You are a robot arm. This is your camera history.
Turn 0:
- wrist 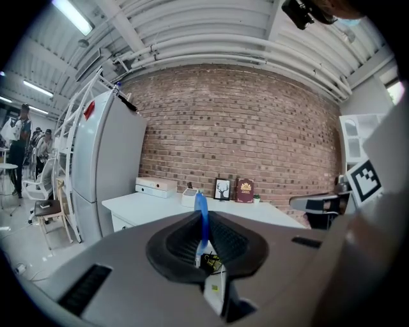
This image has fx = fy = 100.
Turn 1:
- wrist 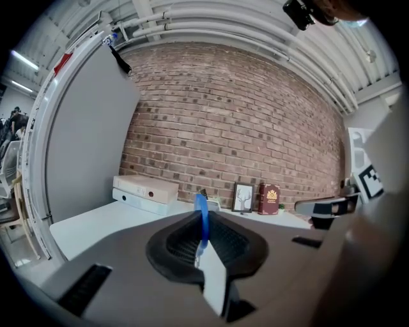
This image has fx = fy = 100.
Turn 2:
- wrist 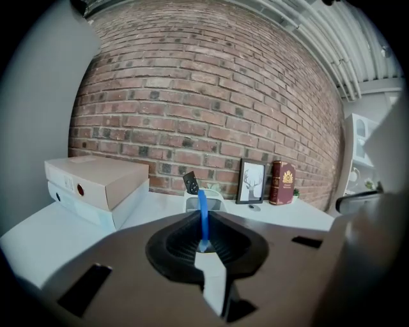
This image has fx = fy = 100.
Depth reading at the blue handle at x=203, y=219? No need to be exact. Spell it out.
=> ten centimetres
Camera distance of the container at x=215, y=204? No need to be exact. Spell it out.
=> twenty-two centimetres
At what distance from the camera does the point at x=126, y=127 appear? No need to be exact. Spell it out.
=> thirty-two centimetres
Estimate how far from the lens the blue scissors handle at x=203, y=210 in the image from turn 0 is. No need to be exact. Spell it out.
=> ten centimetres
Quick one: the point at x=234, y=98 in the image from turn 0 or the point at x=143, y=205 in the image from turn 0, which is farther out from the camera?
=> the point at x=234, y=98 in the image from turn 0
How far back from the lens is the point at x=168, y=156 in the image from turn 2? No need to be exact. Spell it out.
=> thirty-seven centimetres
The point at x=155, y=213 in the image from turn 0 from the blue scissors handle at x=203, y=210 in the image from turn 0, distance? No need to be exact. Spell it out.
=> fifty-two centimetres
